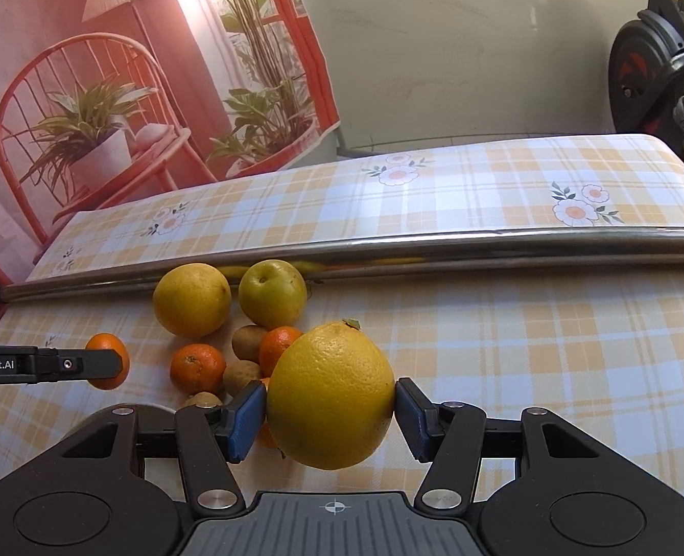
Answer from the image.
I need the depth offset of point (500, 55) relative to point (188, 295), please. About 795 millimetres
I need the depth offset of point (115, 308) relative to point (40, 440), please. About 94 millimetres
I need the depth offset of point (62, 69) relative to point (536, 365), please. About 320 millimetres
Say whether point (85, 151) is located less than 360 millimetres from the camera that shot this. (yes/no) No
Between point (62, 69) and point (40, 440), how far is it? About 687 millimetres
